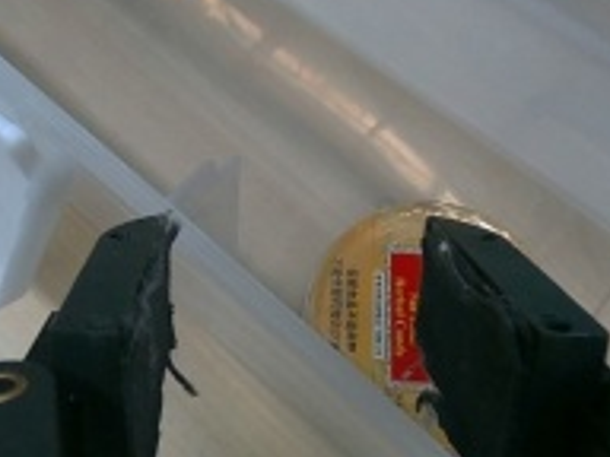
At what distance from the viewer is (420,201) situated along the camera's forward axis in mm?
239

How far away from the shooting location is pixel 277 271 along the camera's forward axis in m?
0.224

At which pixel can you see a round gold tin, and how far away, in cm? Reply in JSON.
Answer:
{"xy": [370, 287], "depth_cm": 19.7}

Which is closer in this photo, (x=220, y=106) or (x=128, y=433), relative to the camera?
(x=128, y=433)

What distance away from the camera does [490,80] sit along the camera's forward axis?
25.8 cm

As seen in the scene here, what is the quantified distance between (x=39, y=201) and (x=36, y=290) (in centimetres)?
7.7

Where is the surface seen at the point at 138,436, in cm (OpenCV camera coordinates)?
(-1.8, 2.3, 7.4)

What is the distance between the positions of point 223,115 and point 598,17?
0.486 ft

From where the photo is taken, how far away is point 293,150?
9.44 inches

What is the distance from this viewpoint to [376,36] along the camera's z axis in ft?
0.849

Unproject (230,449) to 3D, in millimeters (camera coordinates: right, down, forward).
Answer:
(-22, 65, 203)

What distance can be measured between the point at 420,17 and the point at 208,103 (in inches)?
3.44

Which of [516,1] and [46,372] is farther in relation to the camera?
[516,1]

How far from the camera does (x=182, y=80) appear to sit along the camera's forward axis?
9.62 inches

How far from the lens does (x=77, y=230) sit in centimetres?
22.1

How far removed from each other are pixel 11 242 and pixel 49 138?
3.4 cm

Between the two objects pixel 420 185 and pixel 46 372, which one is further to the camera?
pixel 420 185

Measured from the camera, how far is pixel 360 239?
0.663 feet
